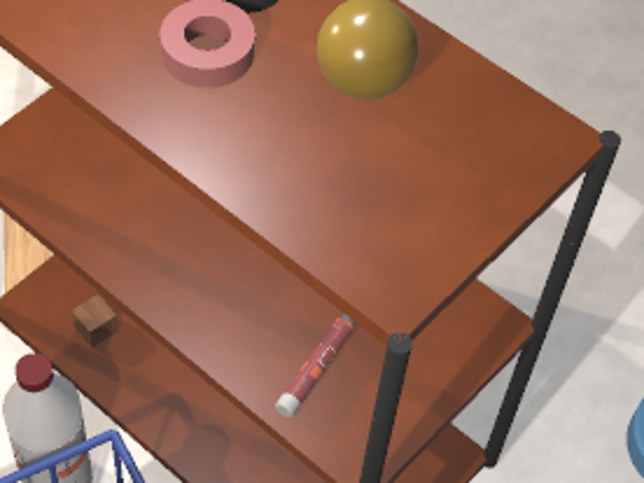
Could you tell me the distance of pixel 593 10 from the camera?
1.681 meters

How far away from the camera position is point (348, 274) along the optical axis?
860 mm

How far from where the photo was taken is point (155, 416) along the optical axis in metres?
1.315

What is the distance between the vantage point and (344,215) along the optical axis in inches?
34.88

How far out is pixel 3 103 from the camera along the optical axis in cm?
154.5

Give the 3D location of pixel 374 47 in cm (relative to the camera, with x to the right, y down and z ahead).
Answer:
(3.3, -12.2, 89.1)

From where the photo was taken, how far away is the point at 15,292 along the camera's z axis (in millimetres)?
1385

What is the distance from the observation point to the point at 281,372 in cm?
108.5

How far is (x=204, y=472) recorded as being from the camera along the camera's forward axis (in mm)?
1285

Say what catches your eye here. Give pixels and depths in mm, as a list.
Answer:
- ball [367,47]: 891 mm
